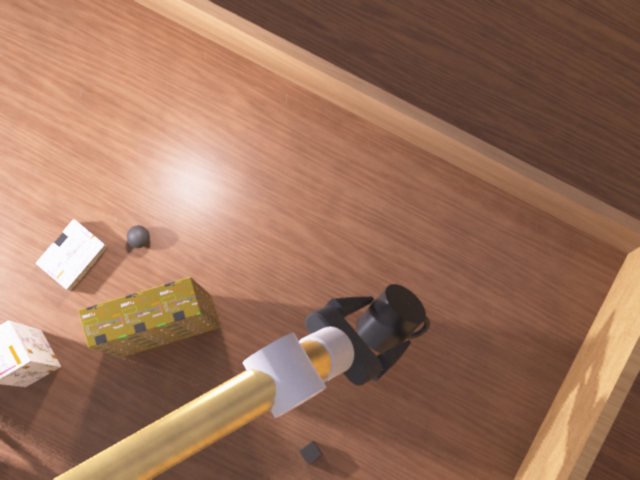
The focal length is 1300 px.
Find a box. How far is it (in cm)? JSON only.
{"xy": [72, 255], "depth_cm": 222.3}
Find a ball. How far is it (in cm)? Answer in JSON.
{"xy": [138, 236], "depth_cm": 221.9}
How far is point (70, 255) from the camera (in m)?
2.22
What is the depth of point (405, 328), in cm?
195.7
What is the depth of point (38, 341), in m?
2.16
